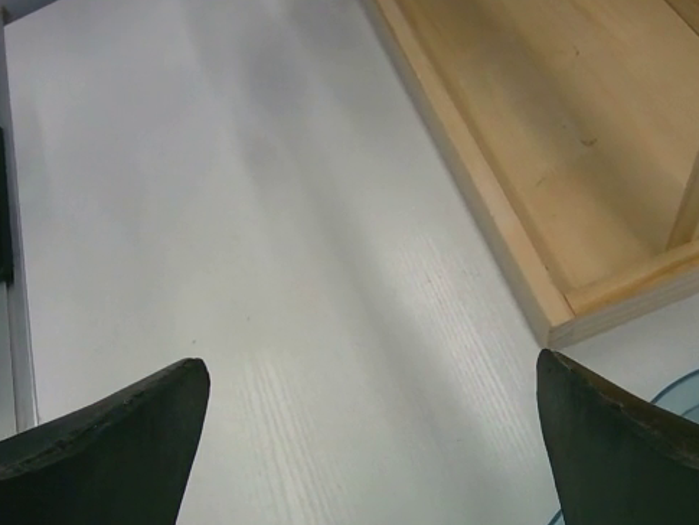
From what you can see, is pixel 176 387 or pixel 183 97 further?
pixel 183 97

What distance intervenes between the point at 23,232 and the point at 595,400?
1.823 ft

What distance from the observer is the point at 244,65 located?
0.56 m

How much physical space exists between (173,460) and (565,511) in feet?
0.29

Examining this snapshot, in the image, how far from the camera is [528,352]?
36.2cm

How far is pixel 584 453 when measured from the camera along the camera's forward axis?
107mm

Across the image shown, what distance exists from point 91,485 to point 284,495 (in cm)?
29.4

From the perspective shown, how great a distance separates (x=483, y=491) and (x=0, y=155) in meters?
0.55

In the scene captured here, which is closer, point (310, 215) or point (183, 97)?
point (310, 215)

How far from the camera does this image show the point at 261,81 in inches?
21.49

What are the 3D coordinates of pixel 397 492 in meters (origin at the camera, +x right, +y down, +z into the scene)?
(0.029, 0.143, 0.345)

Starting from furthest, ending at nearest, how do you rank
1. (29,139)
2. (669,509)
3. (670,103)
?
(29,139) → (670,103) → (669,509)

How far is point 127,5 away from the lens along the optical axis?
659 mm

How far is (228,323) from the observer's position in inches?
17.09

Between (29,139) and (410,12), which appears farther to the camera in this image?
(29,139)

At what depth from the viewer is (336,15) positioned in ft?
1.84

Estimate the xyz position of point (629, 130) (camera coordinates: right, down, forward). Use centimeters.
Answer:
(20.8, -9.8, 41.4)

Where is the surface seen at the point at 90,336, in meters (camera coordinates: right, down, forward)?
(-0.205, 0.059, 0.463)

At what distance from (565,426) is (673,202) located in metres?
0.32

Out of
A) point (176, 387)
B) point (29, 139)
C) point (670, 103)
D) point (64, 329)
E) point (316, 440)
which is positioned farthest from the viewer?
point (29, 139)

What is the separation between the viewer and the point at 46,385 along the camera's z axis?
45.3cm

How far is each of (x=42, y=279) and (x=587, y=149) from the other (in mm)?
460

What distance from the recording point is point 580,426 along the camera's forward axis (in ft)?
0.36
